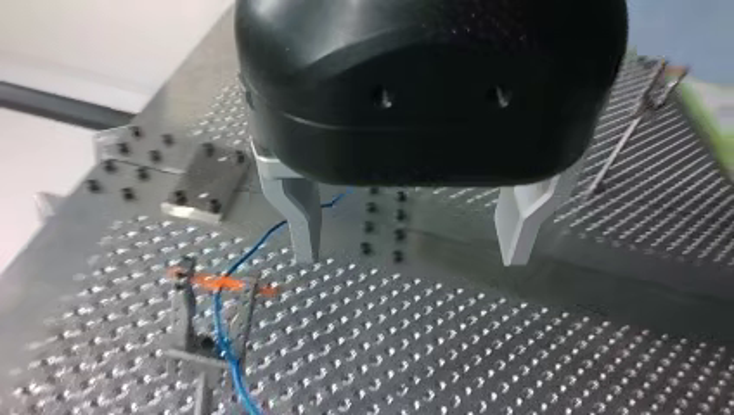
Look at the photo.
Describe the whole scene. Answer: A dark gripper with two open, light-coloured fingers fills the top of the view above a grey metal table dotted with holes. A blue cable runs past a small metal fixture with an orange piece on the left, and dark bolts fasten plates further back. Another thin fixture stands on the table at the upper right.
How far back is the spot at pixel [232, 159] relative to the spot at pixel [139, 263], as seen by the camera? Round it. Tell me briefly. Answer: Roughly 12 cm.
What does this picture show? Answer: A black robotic gripper with two pale grey fingers hangs over a metal surface covered in rows of holes, with a thin blue cable below it.
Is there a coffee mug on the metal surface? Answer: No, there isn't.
The clip post seen at [199, 344] is how far from the camera? Round it. Tell me briefly. Answer: Depth: 23 cm.
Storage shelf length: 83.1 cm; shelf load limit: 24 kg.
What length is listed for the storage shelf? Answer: 83.1 cm
